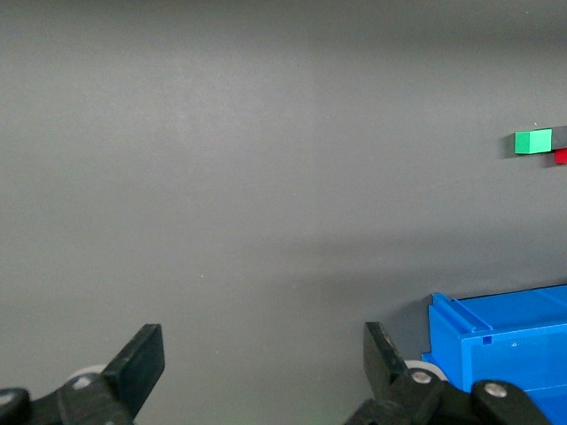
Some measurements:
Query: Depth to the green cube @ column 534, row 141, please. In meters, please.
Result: 0.543 meters.
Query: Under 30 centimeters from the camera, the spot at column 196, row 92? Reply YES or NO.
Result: NO.
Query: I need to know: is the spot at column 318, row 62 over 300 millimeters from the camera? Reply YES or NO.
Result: YES.
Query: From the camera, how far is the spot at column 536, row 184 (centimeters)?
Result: 58.5 centimeters.
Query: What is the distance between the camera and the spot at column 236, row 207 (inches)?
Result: 22.6 inches.
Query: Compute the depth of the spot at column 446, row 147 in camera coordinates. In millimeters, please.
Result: 570 millimeters.
